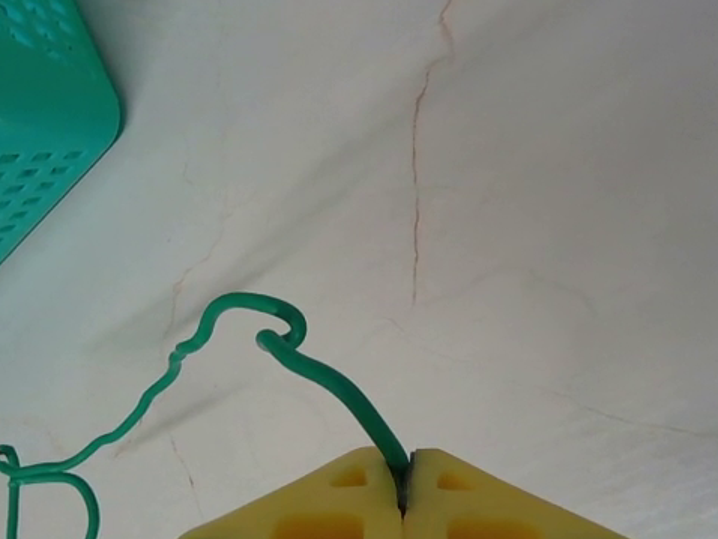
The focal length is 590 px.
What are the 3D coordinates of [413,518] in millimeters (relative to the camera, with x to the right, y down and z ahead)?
(7, 30, 69)

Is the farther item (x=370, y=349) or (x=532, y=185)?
(x=370, y=349)

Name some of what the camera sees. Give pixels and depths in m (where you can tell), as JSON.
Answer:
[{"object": "table", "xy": [597, 135], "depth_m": 0.154}, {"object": "green cable", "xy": [141, 410]}]

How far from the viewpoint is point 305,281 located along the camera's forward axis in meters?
0.204

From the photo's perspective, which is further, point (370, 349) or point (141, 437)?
point (141, 437)

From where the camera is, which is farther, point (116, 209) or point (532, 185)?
point (116, 209)

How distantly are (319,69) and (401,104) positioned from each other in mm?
34

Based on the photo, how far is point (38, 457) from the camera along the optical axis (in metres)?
0.284

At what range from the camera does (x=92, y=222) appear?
0.847 feet

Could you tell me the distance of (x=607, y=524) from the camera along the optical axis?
156 mm

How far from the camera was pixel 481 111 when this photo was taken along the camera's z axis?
0.170 meters

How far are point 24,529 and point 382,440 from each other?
0.277 m

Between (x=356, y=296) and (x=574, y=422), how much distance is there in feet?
0.253

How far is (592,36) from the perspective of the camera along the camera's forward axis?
154mm

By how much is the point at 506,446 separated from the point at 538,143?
8.8cm

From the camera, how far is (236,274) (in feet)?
0.719

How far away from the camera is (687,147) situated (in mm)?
143

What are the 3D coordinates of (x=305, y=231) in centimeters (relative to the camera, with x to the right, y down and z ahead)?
(-1.8, -1.3, 20.3)
